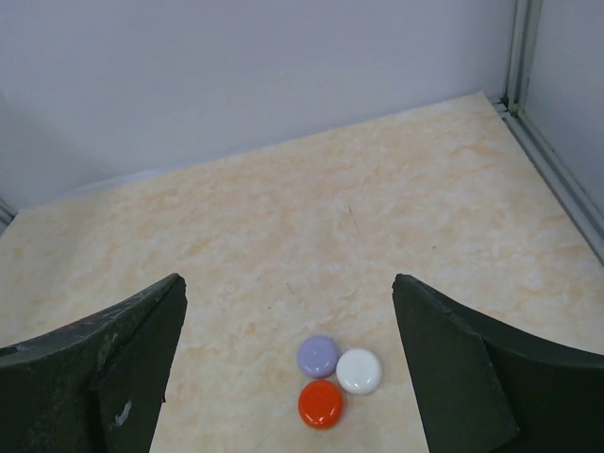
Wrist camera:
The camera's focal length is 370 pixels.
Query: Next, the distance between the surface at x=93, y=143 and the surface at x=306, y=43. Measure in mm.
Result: 510 millimeters
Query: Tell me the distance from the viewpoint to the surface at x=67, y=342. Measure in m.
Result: 0.080 meters
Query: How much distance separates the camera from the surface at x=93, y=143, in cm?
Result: 80.4 centimeters
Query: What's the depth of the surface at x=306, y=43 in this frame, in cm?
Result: 64.1 centimeters
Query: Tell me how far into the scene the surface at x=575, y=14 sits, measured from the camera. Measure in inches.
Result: 18.7 inches
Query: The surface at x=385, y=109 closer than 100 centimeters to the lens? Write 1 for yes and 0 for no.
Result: 1
